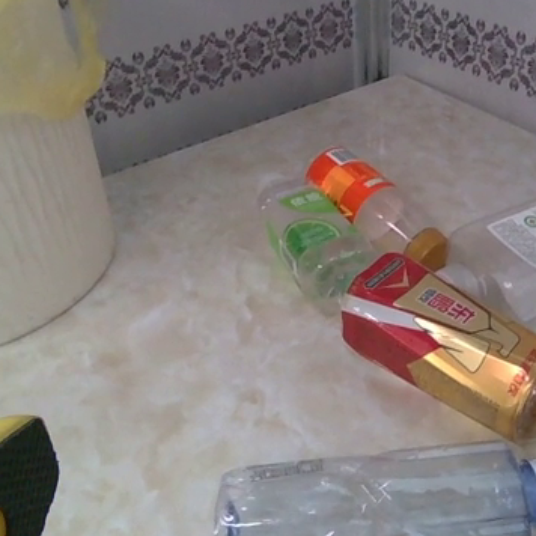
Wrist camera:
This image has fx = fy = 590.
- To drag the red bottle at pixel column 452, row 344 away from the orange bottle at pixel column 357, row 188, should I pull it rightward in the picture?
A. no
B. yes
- B.
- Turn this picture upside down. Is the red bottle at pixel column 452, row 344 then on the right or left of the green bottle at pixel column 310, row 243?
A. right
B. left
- B.
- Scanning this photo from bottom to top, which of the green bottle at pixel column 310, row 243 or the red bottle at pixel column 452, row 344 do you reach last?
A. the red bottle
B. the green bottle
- B.
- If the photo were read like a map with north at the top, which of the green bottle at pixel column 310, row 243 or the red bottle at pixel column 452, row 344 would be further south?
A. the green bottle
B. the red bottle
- B.
